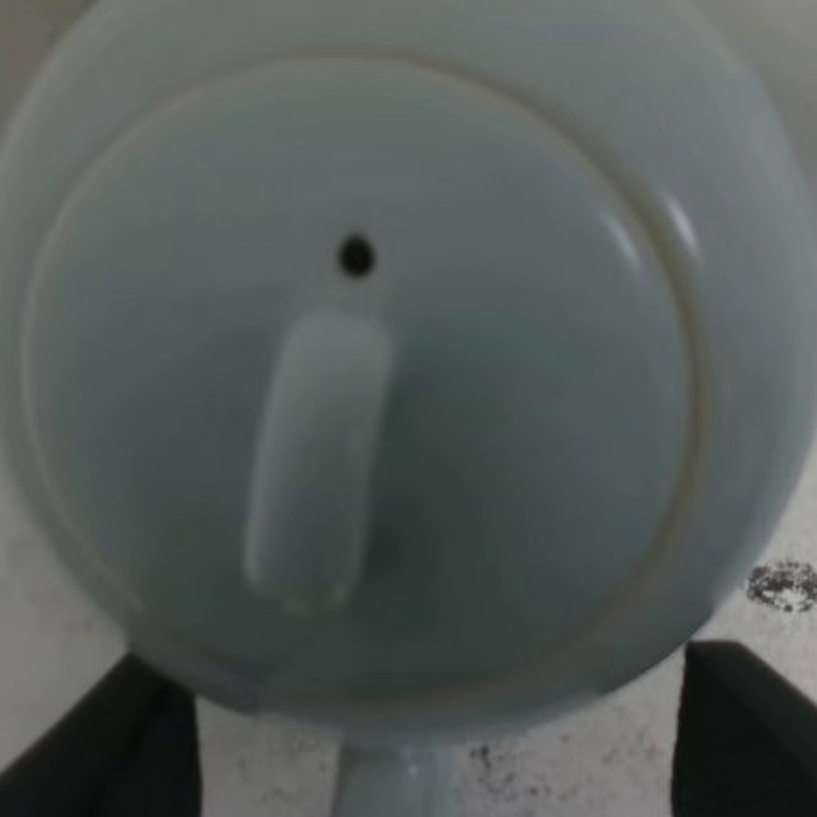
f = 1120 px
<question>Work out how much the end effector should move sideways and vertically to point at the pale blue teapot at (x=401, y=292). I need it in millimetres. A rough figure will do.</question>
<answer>left 5 / up 47</answer>
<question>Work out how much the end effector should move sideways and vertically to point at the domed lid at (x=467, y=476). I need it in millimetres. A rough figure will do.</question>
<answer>right 1 / up 32</answer>
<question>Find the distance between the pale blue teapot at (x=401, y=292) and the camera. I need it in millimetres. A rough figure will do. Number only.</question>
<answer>95</answer>
